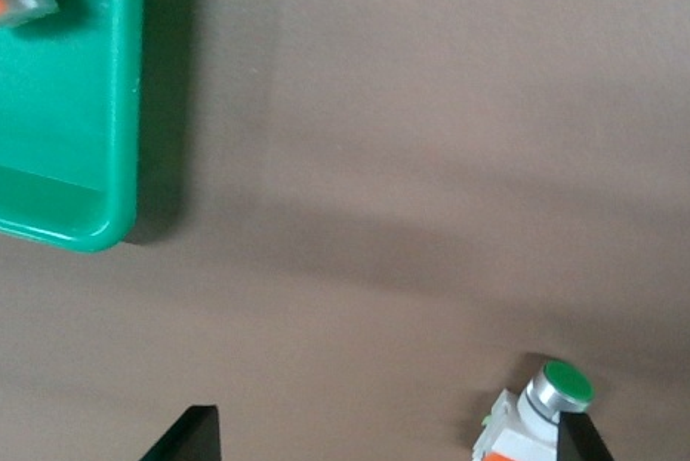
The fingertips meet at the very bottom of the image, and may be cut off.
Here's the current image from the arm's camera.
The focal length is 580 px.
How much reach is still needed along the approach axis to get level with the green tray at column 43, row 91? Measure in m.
0.095 metres or so.
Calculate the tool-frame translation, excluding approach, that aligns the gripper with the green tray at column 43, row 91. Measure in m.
It's 0.157 metres to the left and 0.114 metres up in the gripper's frame.
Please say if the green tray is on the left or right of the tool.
The green tray? left.
